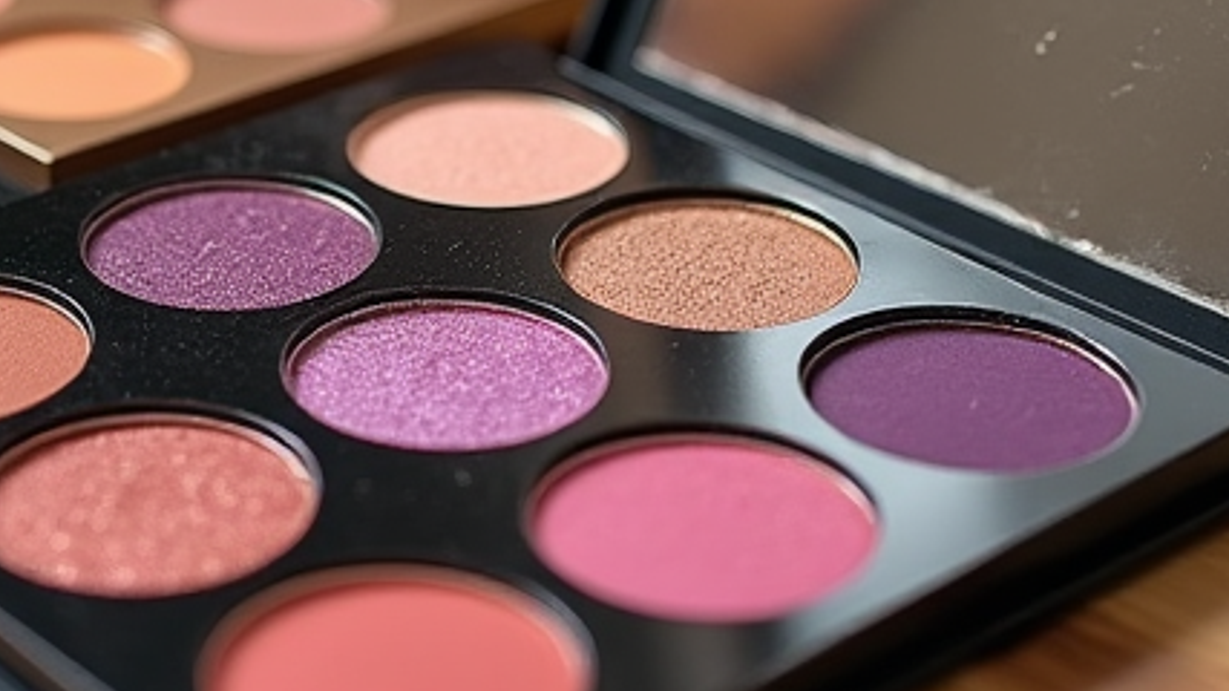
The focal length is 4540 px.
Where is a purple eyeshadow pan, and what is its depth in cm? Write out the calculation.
Location: (971, 398)
Endpoints: (807, 381), (1135, 413)
Apparent size = sqrt((1135 - 807)**2 + (413 - 381)**2) = 330 px
Physical size ~ 3.2 cm
Distance = focal length * physical size / apparent size = 4540 * 3.2 / 330 = 44.0 cm
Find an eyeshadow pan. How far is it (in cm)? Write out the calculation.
Location: (398, 683)
Endpoints: (202, 683), (588, 680)
Apparent size = sqrt((588 - 202)**2 + (683 - 680)**2) = 386 px
Physical size ~ 3.4 cm
Distance = focal length * physical size / apparent size = 4540 * 3.4 / 386 = 40.0 cm
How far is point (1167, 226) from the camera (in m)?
0.45
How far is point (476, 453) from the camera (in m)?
0.43
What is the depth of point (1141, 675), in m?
0.41
